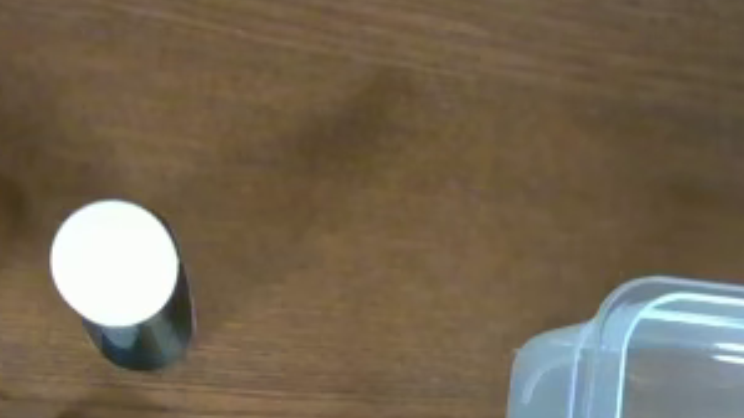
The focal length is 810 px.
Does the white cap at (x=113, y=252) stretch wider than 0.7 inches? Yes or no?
yes
